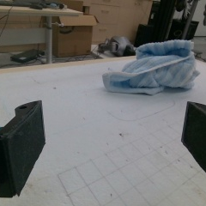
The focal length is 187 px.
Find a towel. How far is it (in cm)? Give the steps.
Position in the image: (156, 68)
Opposite edges: (102, 77), (195, 61)
Size in pixels = sqrt((195 - 102)^2 + (77 - 61)^2) = 94 px
True size ≈ 18.4 cm
Depth = focal length * true size / size in pixels = 187 * 18.4 / 94 = 36.6 cm
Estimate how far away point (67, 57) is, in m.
2.414
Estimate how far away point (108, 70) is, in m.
0.449
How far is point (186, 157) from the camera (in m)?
0.224
